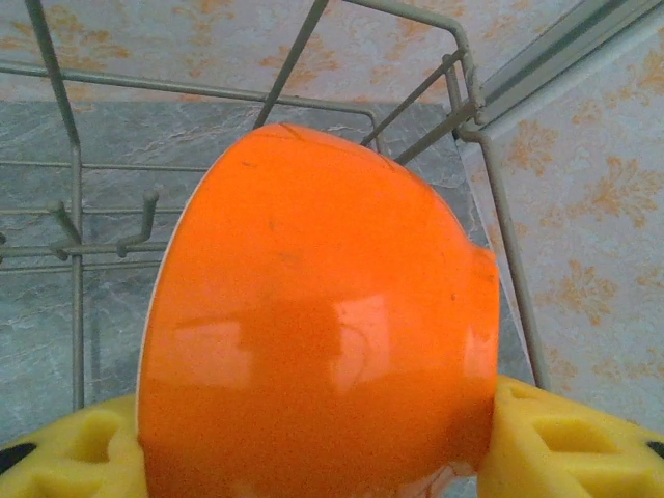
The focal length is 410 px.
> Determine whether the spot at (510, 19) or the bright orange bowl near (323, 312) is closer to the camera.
bright orange bowl near (323, 312)
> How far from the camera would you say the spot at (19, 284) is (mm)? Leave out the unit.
216
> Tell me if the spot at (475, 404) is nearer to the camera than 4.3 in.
Yes
